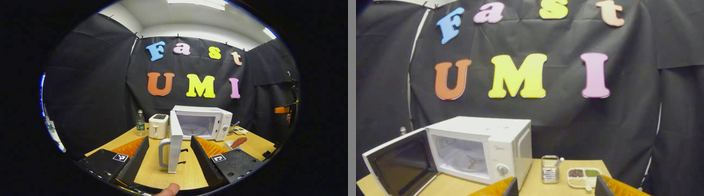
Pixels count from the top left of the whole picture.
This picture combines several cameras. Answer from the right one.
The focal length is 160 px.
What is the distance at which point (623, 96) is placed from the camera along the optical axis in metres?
0.811

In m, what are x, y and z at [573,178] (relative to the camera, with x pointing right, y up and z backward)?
(0.178, -0.384, -0.553)

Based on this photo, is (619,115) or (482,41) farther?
(482,41)

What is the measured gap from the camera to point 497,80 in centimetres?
94.9

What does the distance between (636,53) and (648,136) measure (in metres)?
0.608

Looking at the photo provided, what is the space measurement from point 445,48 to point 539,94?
2.580 feet

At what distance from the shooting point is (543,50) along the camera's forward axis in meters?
0.915

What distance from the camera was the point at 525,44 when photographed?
0.931 meters

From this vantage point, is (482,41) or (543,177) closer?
(543,177)

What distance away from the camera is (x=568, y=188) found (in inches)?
19.83

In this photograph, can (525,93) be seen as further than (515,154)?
Yes

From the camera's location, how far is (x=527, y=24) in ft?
3.048

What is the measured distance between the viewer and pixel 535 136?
904 mm

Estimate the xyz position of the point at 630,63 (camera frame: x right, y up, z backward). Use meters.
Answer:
(0.606, 0.261, -0.798)

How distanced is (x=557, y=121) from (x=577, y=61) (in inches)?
16.57

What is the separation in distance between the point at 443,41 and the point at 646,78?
1418mm

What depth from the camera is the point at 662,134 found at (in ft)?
2.147

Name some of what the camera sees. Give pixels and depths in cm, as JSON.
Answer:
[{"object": "divided condiment tray", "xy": [584, 177], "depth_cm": 56.0}, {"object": "metal holder", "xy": [549, 169], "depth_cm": 63.8}, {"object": "microwave", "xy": [491, 145], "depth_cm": 47.2}]
